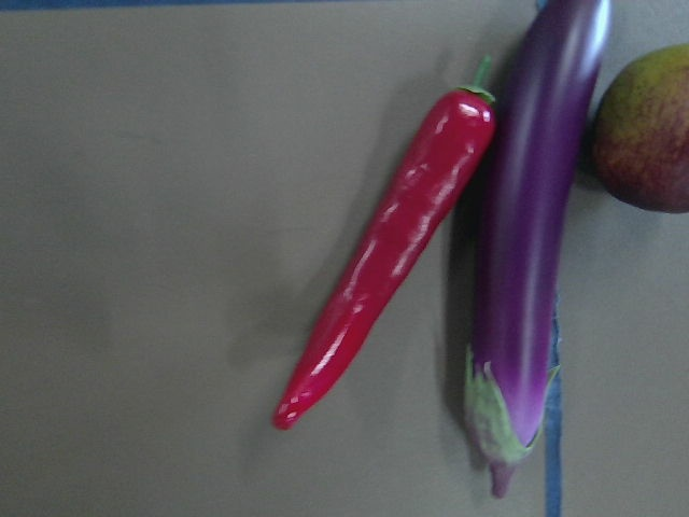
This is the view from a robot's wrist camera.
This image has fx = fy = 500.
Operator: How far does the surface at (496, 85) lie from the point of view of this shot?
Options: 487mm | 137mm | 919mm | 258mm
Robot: 258mm
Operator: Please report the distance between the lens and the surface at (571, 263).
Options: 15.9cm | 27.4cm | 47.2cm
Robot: 27.4cm
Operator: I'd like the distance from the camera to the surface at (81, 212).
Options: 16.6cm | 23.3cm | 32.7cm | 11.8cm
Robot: 23.3cm
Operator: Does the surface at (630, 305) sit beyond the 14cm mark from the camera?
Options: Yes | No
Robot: Yes
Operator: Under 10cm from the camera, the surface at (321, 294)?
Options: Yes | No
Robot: No
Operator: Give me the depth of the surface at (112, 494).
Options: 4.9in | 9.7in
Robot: 9.7in
